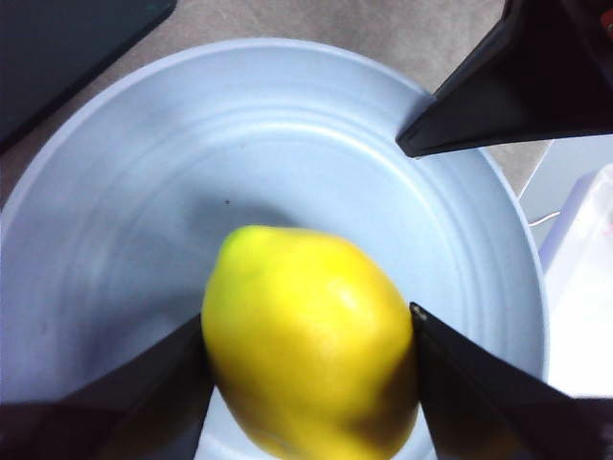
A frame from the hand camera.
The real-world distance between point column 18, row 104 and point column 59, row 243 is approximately 14.2 centimeters.
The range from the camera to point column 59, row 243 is 16.5 centimeters.
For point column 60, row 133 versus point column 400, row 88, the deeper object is point column 400, row 88.
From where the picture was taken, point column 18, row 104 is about 25.4 centimeters away.
